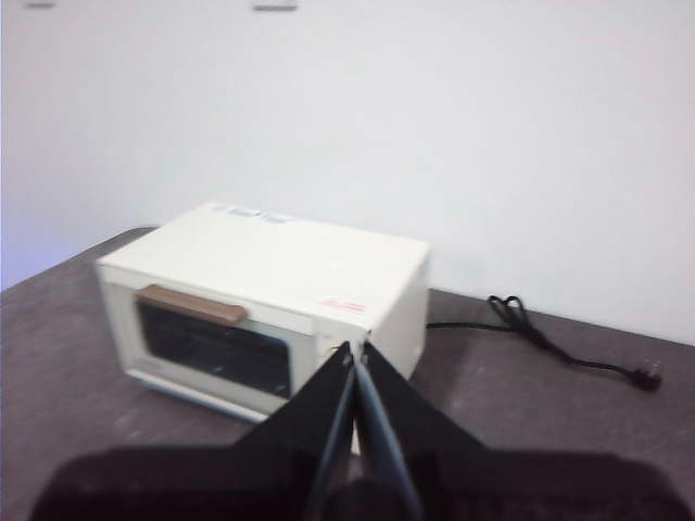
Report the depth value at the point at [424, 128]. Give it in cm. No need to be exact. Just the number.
77

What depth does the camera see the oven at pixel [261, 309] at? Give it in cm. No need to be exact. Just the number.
51

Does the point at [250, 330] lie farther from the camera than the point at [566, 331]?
No.

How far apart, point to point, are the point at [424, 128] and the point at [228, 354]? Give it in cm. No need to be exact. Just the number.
45

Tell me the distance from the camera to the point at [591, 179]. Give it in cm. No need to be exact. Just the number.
71

